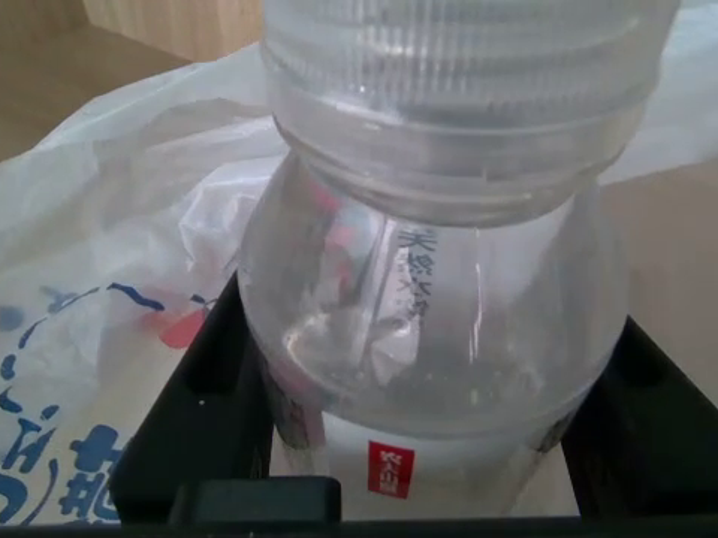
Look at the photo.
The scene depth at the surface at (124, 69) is 360 mm.
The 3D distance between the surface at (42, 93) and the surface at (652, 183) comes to 396 mm.
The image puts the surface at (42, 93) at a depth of 336 mm.
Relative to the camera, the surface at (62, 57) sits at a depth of 369 mm.
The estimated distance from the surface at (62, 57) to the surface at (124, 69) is 54 mm.
